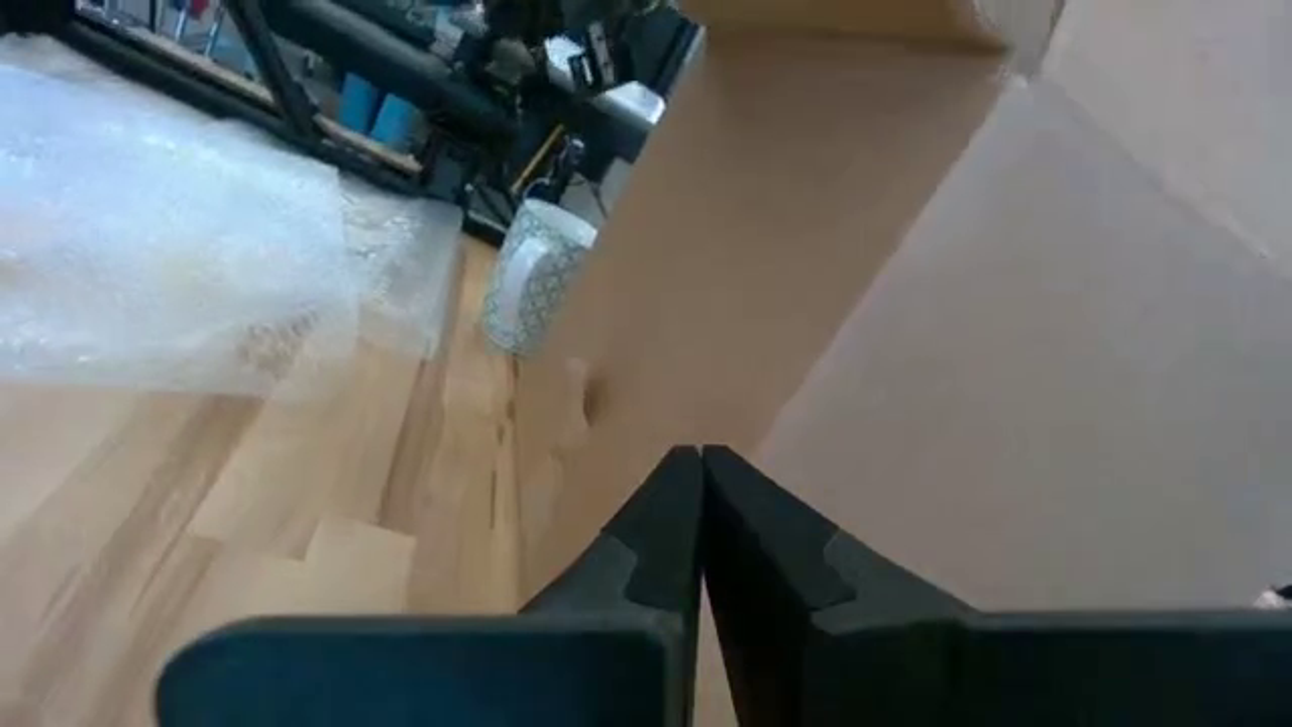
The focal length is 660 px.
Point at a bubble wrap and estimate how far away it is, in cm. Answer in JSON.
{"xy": [176, 263], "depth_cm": 39.1}
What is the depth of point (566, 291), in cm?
47.5
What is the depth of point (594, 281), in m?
0.40
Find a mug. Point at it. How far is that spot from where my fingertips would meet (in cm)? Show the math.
Where the fingertips would meet: pixel (705, 479), depth ≈ 10.9 cm
Mug: pixel (550, 235), depth ≈ 47.1 cm
Forward = object depth - fingertip depth = 47.1 - 10.9 = 36.2 cm
Right of the fingertips ≈ -7.7 cm
Down from the fingertips ≈ -11.3 cm
Straight-line distance = √(forward² + right² + down²) = √(36.2² + (-7.7)² + (-11.3)²) = 38.7 cm
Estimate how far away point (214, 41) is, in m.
0.68
